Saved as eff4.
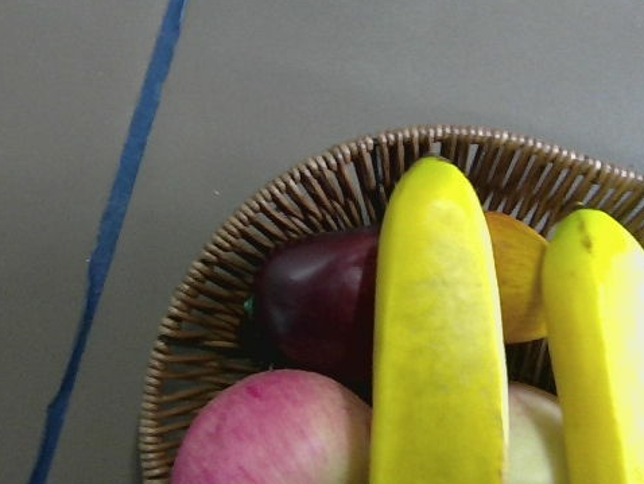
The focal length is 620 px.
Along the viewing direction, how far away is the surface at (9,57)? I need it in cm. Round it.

29

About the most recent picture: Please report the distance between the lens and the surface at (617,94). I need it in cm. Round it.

29

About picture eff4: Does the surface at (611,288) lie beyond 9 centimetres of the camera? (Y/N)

Y

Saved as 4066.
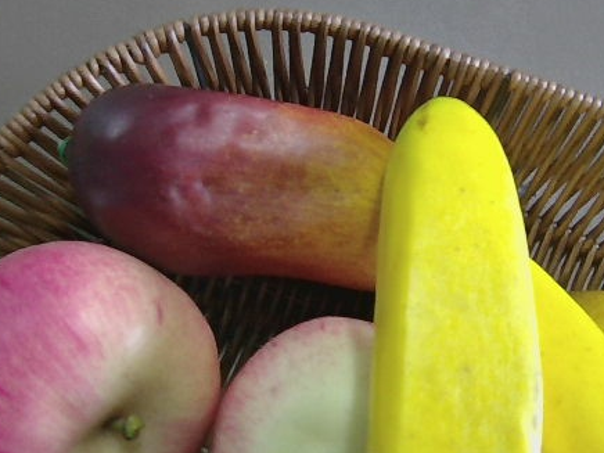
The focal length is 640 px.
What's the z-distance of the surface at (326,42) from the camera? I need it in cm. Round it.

22

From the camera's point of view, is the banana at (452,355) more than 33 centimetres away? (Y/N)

N

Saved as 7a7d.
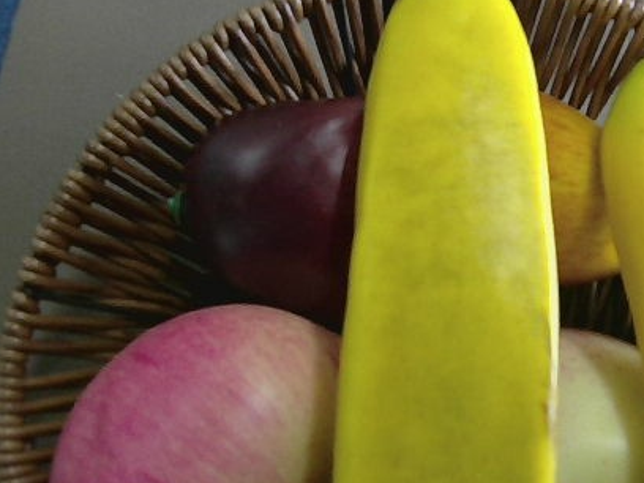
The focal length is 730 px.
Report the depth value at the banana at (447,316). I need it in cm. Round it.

12

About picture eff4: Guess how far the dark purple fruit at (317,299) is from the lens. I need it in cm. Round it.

22

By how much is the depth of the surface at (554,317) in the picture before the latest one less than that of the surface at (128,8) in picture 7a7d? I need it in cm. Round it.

7

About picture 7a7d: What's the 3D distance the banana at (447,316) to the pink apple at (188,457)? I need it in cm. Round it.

6

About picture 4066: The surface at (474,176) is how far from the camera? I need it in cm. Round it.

15

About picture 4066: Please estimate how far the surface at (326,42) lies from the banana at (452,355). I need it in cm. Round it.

12

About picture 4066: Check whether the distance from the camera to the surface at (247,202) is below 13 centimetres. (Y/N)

N

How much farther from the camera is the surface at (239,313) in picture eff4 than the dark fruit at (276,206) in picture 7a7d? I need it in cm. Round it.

9

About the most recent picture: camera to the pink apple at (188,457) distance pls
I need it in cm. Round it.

14

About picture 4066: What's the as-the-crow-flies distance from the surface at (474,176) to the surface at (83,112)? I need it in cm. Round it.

12

